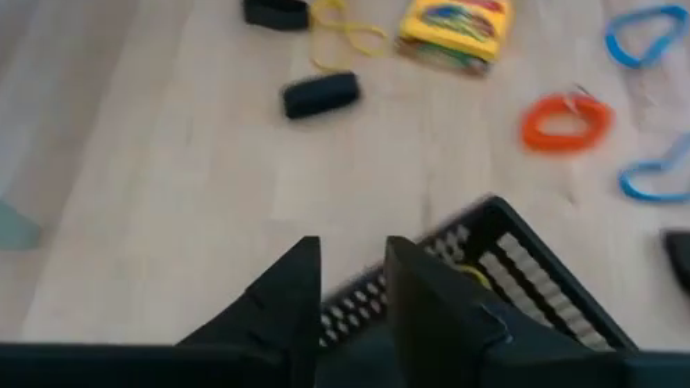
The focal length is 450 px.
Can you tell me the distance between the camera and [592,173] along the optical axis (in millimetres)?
295

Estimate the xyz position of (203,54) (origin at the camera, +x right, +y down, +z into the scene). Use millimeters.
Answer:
(-112, -111, 344)

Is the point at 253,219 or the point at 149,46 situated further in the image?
the point at 149,46

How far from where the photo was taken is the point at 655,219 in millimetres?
281

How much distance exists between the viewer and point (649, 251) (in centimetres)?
27.3

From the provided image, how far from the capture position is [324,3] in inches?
14.34

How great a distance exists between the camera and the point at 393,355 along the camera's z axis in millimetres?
247

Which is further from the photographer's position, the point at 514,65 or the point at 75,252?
the point at 514,65

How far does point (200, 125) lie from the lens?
31.6 centimetres

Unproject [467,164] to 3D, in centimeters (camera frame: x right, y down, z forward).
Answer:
(7.9, -2.0, 29.9)

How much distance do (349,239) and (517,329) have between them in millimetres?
213

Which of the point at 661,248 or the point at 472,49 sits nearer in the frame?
the point at 661,248

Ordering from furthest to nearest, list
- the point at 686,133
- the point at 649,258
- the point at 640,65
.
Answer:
the point at 640,65 > the point at 686,133 > the point at 649,258

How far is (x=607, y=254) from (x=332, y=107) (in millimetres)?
191

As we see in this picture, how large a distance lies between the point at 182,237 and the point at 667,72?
13.80 inches

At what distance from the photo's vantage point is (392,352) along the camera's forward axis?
0.813 feet

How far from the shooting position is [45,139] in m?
0.312

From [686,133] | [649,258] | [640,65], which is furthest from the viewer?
[640,65]

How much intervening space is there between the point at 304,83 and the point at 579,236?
19.7 centimetres

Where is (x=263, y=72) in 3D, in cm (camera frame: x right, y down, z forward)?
(-6.3, -9.2, 33.5)

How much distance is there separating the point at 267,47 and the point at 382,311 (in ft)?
0.720

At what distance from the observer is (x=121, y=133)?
0.314 metres

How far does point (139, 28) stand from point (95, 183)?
0.146 m
